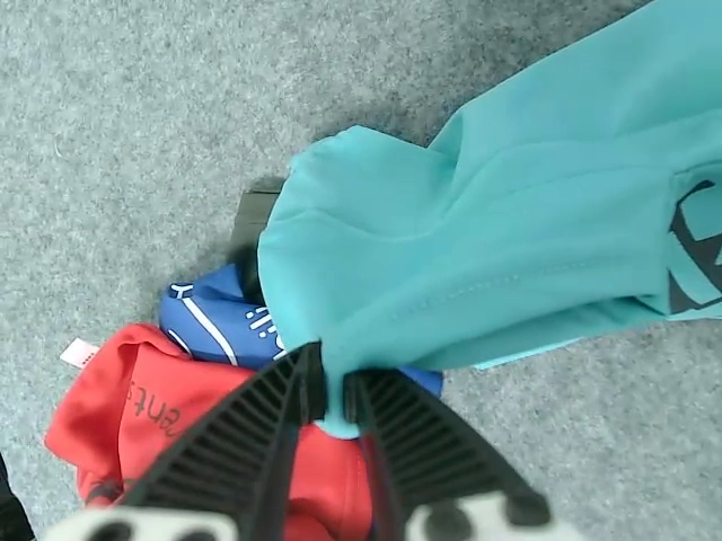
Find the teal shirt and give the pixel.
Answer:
(474, 237)

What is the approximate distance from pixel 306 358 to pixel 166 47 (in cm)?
26.1

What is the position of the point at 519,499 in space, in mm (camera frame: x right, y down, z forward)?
(24, 34, 77)

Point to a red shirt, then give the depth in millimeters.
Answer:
[124,411], 287 millimeters

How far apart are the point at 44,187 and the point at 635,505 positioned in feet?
1.336

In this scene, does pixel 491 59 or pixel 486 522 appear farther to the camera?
pixel 491 59

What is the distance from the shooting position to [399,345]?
129 mm

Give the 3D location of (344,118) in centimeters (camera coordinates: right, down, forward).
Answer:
(-0.8, -8.2, 27.3)

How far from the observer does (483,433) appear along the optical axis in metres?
0.269

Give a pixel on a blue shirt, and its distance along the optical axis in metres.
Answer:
(209, 321), 0.261 metres

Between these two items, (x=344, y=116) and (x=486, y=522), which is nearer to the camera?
(x=486, y=522)

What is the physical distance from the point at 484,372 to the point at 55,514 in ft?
1.171

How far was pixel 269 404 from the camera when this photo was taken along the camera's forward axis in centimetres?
10.6

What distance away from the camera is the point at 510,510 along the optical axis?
75 mm

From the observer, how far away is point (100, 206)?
340 millimetres

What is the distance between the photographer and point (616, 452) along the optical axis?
0.247m

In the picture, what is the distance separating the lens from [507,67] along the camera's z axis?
0.242m

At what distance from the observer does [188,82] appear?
304 mm

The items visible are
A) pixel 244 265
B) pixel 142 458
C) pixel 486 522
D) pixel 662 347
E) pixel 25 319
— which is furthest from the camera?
pixel 25 319

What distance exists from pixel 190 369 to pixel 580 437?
199 millimetres
